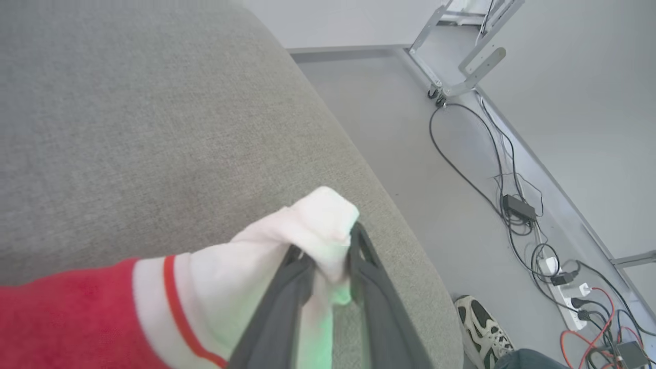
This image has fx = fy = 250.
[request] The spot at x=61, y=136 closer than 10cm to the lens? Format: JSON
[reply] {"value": false}
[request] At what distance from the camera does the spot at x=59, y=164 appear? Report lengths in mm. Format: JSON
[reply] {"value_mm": 165}
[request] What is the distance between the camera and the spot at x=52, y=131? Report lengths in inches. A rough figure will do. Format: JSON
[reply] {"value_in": 7}
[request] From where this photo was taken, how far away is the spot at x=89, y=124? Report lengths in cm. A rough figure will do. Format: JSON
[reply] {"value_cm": 18}
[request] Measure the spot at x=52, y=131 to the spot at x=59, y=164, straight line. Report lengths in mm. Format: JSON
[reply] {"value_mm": 31}
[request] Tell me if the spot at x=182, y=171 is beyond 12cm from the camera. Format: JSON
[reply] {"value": true}
